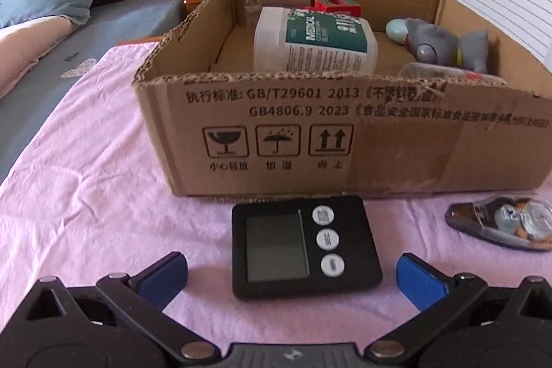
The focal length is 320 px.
<question>If the camera fired its flash, would the grey toy catch more of that light than the black digital timer?</question>
<answer>No.</answer>
<question>Looking at this photo's reflection in a mirror, which side of the picture is the grey toy on, right or left?</question>
<answer>Left.</answer>
<question>Panning which way, right or left, would be a mistake if you want the grey toy centred in the shot?</question>
<answer>Left.</answer>
<question>Would swinging the camera right bring the cardboard box at (447,153) closer to the middle of the image?</question>
<answer>Yes.</answer>
